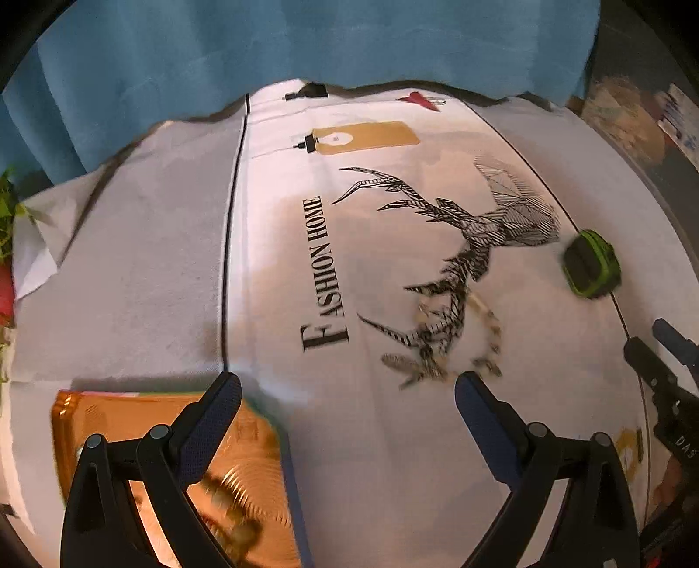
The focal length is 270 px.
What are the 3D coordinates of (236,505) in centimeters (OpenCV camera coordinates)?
(-6.4, 11.9, 10.9)

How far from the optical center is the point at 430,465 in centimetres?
12.2

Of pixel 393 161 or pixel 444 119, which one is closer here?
pixel 393 161

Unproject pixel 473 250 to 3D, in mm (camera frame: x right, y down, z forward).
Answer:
(93, -34, 182)

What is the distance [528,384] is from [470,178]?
7.29 inches

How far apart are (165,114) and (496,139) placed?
0.487 m

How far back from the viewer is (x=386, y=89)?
0.319 m

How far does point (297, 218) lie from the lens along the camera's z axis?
0.203 metres

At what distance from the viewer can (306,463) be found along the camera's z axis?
0.417 ft

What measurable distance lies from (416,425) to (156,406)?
162 mm

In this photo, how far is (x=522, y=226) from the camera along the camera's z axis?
0.191 metres

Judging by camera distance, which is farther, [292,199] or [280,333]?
[292,199]

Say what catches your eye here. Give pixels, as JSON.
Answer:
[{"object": "beaded bracelet", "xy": [455, 345]}, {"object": "orange tray", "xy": [114, 420]}]

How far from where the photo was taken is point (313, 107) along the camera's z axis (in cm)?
29.8

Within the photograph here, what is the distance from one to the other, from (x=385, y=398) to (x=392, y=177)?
0.593ft

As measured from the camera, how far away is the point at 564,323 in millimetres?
151

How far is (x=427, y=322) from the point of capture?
0.160m

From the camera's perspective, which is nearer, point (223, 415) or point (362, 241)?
point (223, 415)
